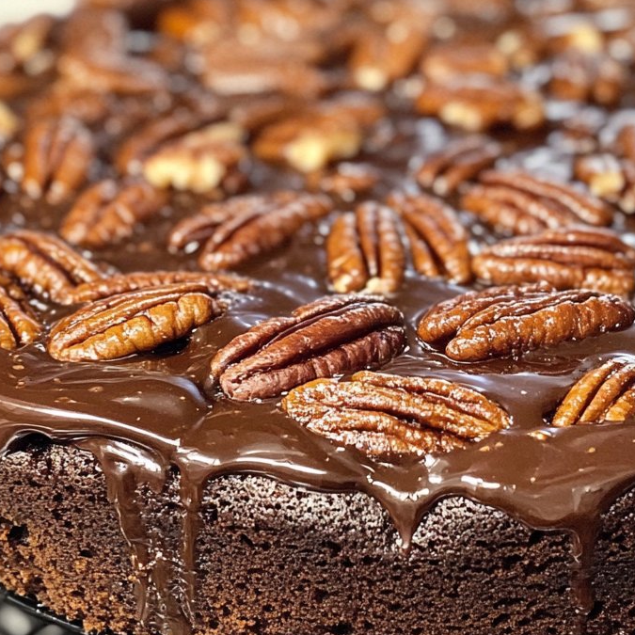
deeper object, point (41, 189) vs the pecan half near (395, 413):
point (41, 189)
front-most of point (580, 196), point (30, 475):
point (30, 475)
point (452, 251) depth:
28.2 centimetres
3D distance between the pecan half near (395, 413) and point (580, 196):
7.8 centimetres
